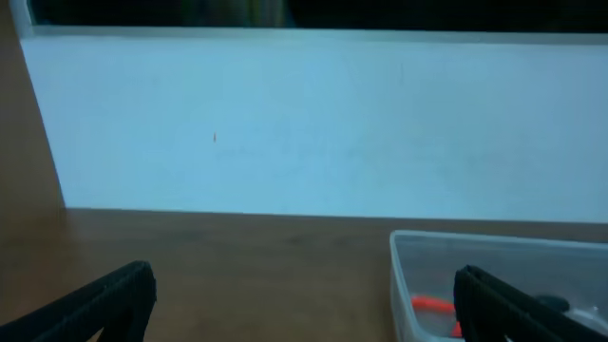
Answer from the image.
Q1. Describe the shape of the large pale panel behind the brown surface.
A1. It is a wide, flat rectangle.

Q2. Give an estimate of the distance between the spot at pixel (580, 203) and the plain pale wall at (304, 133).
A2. 609 mm

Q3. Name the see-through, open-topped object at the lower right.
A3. A clear plastic bin

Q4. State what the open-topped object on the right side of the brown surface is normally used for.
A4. Holding or storing things

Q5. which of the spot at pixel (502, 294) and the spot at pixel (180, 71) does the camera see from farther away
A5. the spot at pixel (180, 71)

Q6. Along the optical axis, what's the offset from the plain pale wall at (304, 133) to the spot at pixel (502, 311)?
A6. -530 mm

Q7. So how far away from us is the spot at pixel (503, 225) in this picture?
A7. 650 mm

